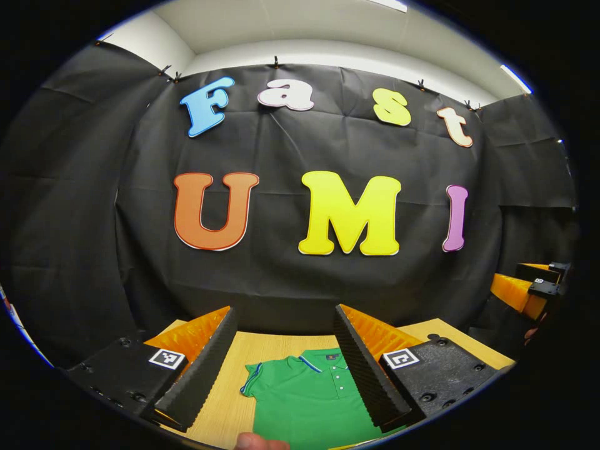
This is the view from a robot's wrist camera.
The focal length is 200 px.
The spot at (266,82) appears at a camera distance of 63.1 cm.
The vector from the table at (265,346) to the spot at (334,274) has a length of 32.9 cm.
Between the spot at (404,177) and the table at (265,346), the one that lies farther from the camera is the spot at (404,177).
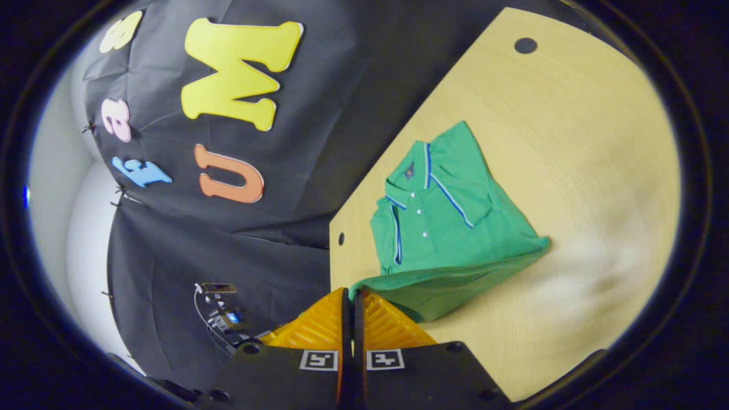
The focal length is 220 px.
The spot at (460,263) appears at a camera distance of 32.9 cm.
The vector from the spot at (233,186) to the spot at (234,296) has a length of 72.8 cm.
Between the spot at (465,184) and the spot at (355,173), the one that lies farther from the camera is the spot at (355,173).
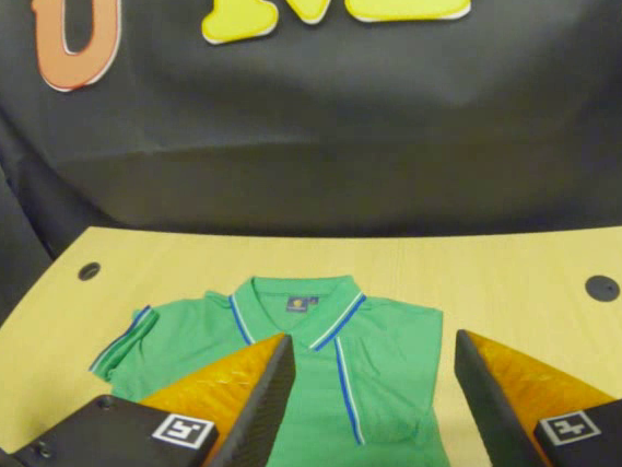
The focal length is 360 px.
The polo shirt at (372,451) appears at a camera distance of 27.9 cm.
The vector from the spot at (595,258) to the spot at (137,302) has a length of 72.5 cm.
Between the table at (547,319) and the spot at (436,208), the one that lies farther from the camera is the spot at (436,208).
